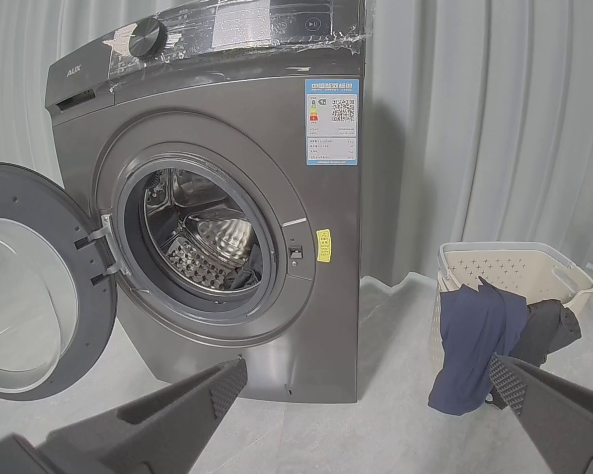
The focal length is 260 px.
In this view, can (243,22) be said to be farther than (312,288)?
No

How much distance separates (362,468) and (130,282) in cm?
64.1

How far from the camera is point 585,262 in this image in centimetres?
77.6

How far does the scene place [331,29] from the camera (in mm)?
248

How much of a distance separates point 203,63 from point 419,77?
681 millimetres

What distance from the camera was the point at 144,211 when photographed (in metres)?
0.53

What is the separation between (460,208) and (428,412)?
0.68m

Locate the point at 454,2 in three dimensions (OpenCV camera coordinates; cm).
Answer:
(45.9, -78.2, 54.5)

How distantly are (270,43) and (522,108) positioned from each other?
0.87 metres

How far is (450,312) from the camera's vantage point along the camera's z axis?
43.7cm

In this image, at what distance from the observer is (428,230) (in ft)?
3.04

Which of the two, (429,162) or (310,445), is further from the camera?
(429,162)

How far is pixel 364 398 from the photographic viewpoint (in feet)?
1.97

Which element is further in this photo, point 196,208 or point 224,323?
point 196,208

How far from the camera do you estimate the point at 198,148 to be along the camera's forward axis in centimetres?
36.8

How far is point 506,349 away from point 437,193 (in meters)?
0.64

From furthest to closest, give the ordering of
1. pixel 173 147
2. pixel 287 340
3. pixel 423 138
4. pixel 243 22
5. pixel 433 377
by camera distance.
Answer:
1. pixel 423 138
2. pixel 433 377
3. pixel 287 340
4. pixel 173 147
5. pixel 243 22

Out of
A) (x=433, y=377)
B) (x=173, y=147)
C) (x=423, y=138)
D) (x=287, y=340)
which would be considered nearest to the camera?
(x=173, y=147)

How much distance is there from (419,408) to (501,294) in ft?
1.26

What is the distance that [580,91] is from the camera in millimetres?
517

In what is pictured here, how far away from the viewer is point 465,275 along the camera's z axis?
0.62 m

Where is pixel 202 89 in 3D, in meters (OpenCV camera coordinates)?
(-0.132, -0.192, 0.316)

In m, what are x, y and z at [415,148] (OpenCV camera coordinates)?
(0.387, -0.301, 0.772)
